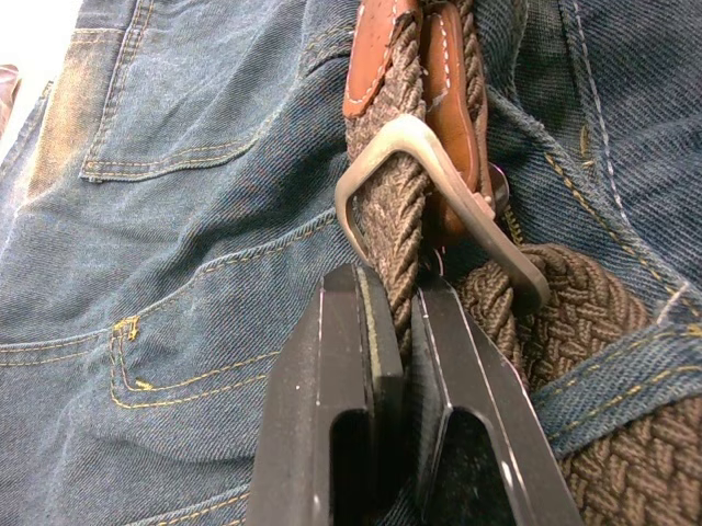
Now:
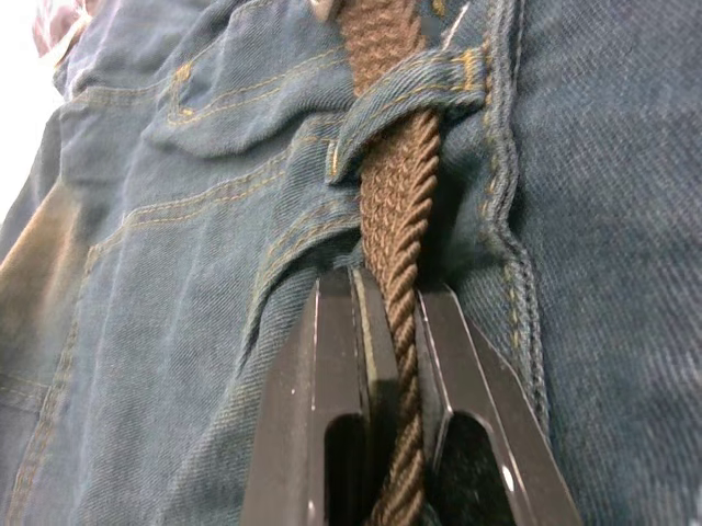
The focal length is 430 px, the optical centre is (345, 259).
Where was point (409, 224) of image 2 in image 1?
moved
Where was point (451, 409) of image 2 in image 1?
on the gripper
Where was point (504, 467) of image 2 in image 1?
on the gripper
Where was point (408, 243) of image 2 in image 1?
moved
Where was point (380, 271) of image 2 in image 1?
moved
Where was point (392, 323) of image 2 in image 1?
moved
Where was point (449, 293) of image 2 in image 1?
on the gripper
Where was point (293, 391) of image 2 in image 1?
on the gripper
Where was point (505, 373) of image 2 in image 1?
on the gripper
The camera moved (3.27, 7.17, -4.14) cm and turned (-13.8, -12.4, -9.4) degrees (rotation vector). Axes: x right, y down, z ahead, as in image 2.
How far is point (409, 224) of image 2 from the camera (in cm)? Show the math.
Same point in image 1: it moved, so can't triangulate
Depth ≈ 7.6 cm
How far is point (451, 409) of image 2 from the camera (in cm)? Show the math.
Same point in image 1: it moves with the camera, so can't triangulate
Depth ≈ 5.7 cm
